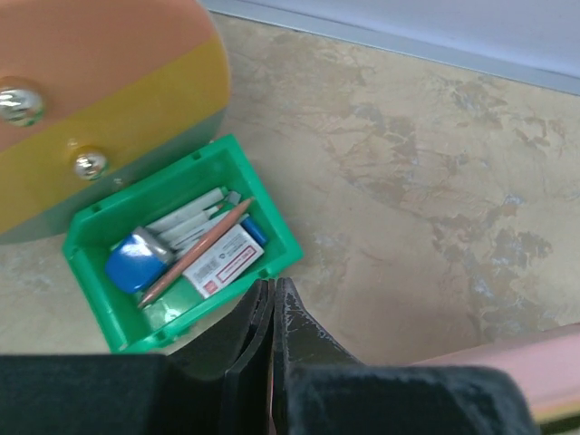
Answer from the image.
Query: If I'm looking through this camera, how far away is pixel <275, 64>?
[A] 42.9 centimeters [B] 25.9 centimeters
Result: [A] 42.9 centimeters
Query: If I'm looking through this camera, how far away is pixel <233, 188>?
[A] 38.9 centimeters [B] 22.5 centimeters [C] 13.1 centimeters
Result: [A] 38.9 centimeters
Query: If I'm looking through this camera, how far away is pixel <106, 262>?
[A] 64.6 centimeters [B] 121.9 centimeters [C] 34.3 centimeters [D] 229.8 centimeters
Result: [C] 34.3 centimeters
